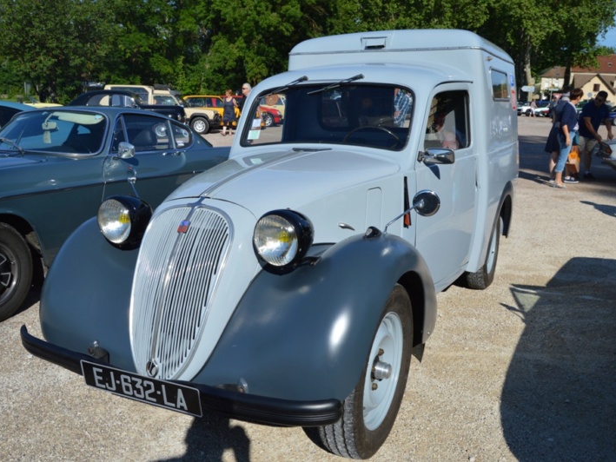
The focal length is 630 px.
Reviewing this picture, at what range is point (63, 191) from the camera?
18.1 ft

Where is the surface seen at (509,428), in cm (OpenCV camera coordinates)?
(114, 112, 353)

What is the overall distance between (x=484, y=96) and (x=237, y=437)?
3283 mm

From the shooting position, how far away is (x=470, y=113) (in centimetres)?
497

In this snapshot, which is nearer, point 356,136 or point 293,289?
point 293,289

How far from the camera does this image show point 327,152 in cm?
423

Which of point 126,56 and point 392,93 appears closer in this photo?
point 392,93

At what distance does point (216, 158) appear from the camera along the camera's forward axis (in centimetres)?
743

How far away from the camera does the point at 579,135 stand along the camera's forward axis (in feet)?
41.6

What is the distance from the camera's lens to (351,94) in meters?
4.39

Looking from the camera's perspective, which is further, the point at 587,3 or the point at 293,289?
the point at 587,3

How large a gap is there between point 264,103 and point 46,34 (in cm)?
3673

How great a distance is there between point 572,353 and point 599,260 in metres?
2.91

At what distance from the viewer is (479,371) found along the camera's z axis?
4.26 metres

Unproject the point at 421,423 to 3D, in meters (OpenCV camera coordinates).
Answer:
(0.66, 1.11, 3.60)

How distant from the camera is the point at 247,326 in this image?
288 centimetres

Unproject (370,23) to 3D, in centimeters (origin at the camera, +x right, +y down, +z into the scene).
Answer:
(528, -1749, 5284)

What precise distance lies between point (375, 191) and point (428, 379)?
133 centimetres

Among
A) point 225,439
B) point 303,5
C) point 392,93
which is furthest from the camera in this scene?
point 303,5

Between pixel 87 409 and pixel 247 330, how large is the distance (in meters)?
1.50

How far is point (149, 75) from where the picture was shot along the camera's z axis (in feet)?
160

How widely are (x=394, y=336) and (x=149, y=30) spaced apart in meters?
47.8

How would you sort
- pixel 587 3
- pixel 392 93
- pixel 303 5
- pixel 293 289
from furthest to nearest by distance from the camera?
1. pixel 587 3
2. pixel 303 5
3. pixel 392 93
4. pixel 293 289
